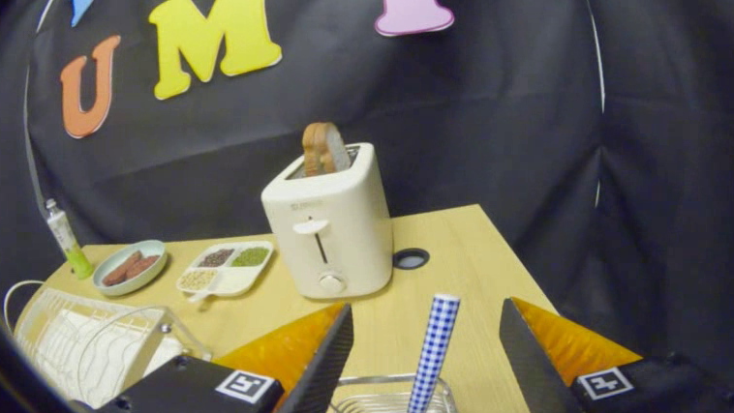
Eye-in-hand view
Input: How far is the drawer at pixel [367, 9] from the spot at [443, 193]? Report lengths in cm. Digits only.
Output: no drawer visible
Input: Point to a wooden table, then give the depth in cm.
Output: [458, 265], 40.1 centimeters
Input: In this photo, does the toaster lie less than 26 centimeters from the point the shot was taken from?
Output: no
